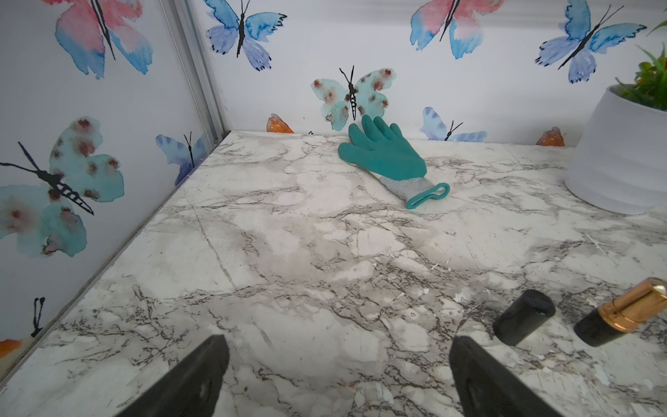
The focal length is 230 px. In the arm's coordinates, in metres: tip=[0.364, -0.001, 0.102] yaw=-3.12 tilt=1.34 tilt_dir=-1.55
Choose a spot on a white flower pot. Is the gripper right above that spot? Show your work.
White flower pot: pixel (612, 160)
Going straight down, the gripper lands at: (334, 408)
Offset right in the picture ≈ 0.308 m
Offset up in the picture ≈ 0.194 m
Picture right, in the arm's axes = (cos(yaw), sin(yaw)) = (cos(-3.12), sin(-3.12)) = (-1.000, -0.022)
Picture up, in the arm's axes = (-sin(yaw), cos(yaw)) = (0.022, -1.000)
Move = offset right × picture right + offset up × picture up = 0.308 × (-1.000, -0.022) + 0.194 × (0.022, -1.000) = (-0.304, -0.201) m
New position = tip + move = (0.364, -0.001) + (-0.304, -0.201) = (0.060, -0.202) m
Length of the move = √((-0.304)² + (-0.201)²) = 0.364 m
Lined up (within 0.02 m)? 0.364 ≥ 0.02, so no
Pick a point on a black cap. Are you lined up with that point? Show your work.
Black cap: pixel (531, 310)
Going straight down, the gripper lands at: (334, 408)
Offset right in the picture ≈ 0.130 m
Offset up in the picture ≈ 0.039 m
Picture right, in the arm's axes = (cos(yaw), sin(yaw)) = (cos(-3.12), sin(-3.12)) = (-1.000, -0.022)
Picture up, in the arm's axes = (-sin(yaw), cos(yaw)) = (0.022, -1.000)
Move = offset right × picture right + offset up × picture up = 0.130 × (-1.000, -0.022) + 0.039 × (0.022, -1.000) = (-0.129, -0.042) m
New position = tip + move = (0.364, -0.001) + (-0.129, -0.042) = (0.235, -0.043) m
Length of the move = √((-0.129)² + (-0.042)²) = 0.136 m
Lined up (within 0.02 m)? 0.136 ≥ 0.02, so no
